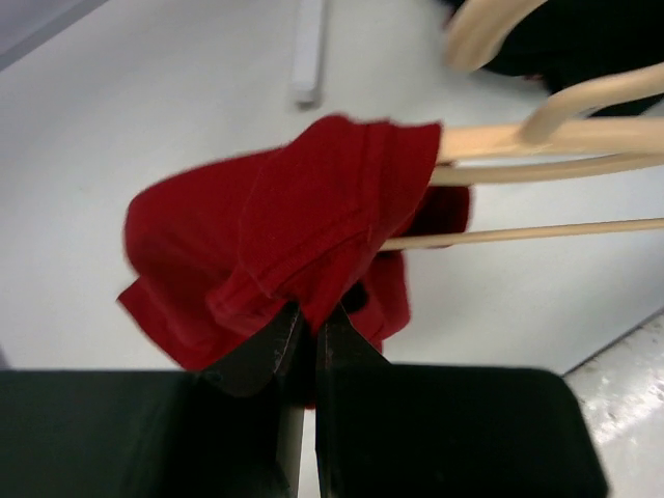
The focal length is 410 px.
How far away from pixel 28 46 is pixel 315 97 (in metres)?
0.381

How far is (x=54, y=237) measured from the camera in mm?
501

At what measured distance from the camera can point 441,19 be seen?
49.6 centimetres

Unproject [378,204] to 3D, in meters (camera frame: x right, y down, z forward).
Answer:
(0.015, -0.015, 0.124)

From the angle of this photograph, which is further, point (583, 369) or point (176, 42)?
point (176, 42)

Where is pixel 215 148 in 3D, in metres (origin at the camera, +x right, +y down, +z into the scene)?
(-0.139, -0.132, 0.499)

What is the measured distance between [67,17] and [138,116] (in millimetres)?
168

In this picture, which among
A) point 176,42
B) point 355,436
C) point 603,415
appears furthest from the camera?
point 176,42

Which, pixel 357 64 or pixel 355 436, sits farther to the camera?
pixel 357 64

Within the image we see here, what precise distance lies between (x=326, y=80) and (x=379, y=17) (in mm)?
104

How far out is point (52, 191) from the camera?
19.84 inches

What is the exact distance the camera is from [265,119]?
499mm

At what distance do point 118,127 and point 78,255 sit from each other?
168 millimetres

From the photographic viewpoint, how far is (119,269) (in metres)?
0.496

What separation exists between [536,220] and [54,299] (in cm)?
59.7

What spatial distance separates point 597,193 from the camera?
18.89 inches

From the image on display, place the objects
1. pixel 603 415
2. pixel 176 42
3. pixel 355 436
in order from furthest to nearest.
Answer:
1. pixel 176 42
2. pixel 603 415
3. pixel 355 436

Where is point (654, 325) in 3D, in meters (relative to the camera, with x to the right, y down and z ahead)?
(0.383, 0.082, 0.470)

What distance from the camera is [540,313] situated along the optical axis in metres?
0.476

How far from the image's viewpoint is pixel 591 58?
37.8 cm

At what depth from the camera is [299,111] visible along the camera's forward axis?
1.632 ft

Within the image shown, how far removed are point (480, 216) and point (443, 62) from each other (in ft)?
0.637
